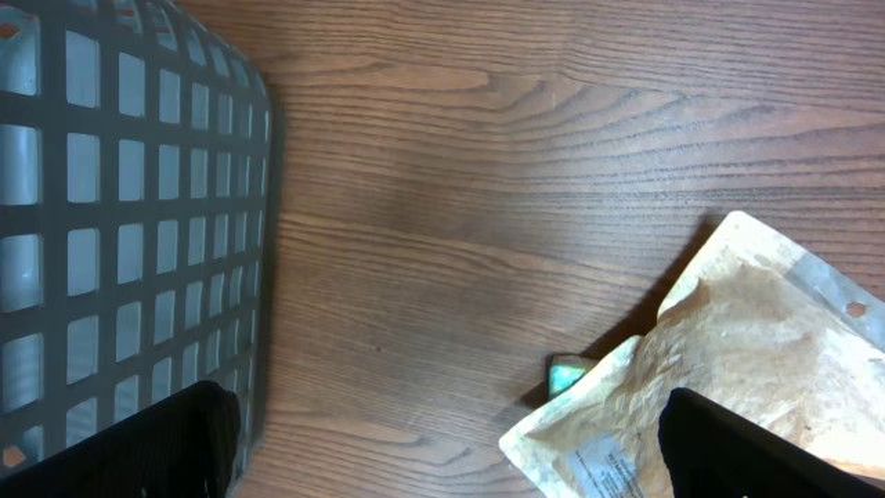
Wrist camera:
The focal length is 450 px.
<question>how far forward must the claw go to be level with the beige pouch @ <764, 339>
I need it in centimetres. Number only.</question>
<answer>12.0</answer>
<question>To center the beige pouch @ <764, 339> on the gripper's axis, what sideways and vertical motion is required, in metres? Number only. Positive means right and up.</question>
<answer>(0.170, -0.074)</answer>
